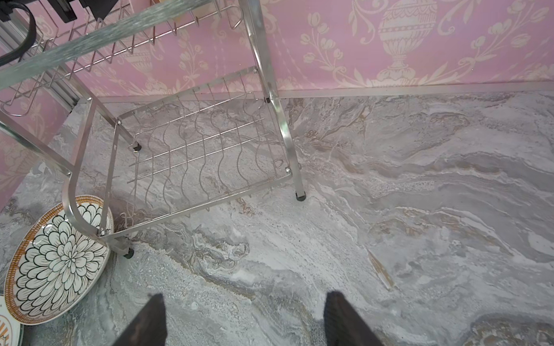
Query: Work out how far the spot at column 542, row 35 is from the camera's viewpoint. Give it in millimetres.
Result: 444 mm
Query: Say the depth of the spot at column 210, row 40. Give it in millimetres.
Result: 521 mm
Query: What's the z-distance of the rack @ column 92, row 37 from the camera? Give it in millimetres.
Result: 169 mm
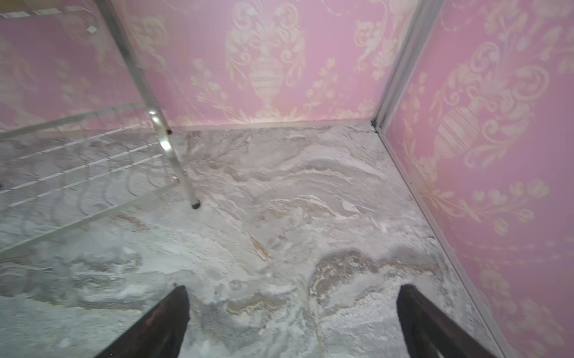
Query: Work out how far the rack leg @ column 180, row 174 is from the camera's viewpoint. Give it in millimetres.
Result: 339 mm
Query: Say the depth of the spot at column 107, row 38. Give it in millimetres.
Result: 415 mm
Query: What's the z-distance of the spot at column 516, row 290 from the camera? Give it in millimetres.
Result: 315 mm
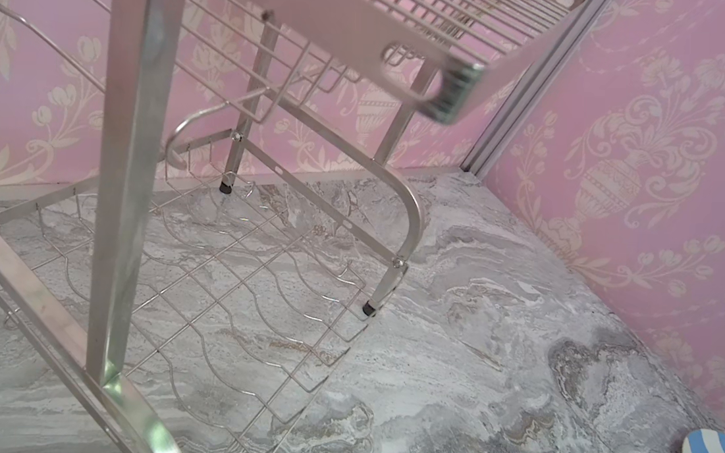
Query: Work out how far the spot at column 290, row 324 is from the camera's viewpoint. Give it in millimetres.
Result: 449 mm
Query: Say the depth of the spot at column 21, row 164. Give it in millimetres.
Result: 416 mm
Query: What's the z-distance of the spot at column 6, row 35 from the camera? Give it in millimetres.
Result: 340 mm
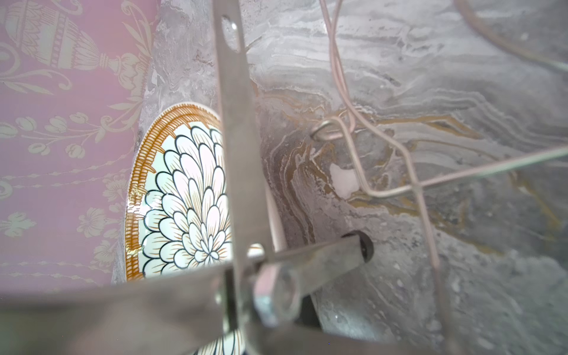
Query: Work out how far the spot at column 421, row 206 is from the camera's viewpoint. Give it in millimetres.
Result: 93 mm
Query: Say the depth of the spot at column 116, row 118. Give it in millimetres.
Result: 383 mm
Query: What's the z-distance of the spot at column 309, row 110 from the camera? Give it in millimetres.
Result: 137 mm
